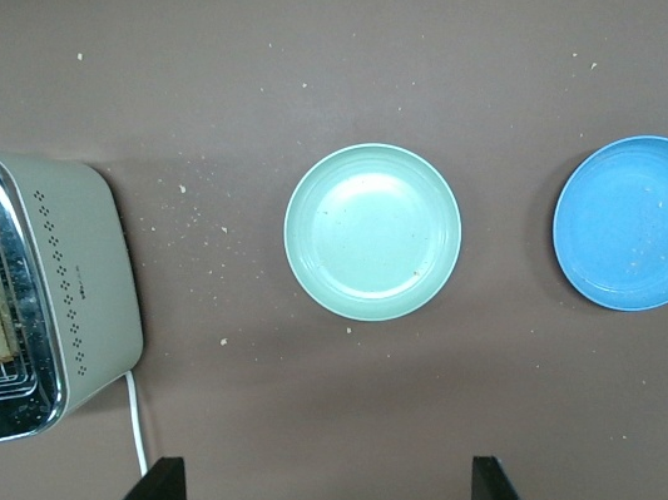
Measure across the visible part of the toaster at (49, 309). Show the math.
Real size: about 24.2 cm
Opposite edges: (49, 161), (49, 426)
Size in pixels = 426 - 161 = 265 px
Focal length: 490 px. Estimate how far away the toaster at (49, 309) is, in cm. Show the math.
Distance = focal length * real size / size in pixels = 490 * 24.2 / 265 = 44.7 cm
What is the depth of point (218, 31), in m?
0.528
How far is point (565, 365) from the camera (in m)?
0.594
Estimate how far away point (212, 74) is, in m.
0.535
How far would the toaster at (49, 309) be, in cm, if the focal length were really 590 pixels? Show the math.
Distance = focal length * real size / size in pixels = 590 * 24.2 / 265 = 53.9 cm
